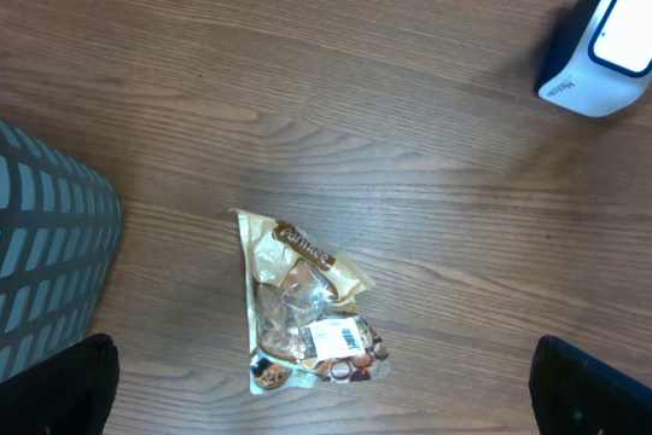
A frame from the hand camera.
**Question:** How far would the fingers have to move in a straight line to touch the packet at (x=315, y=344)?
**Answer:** 34.1cm

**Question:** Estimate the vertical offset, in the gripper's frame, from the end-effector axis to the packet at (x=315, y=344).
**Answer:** 23.5cm down

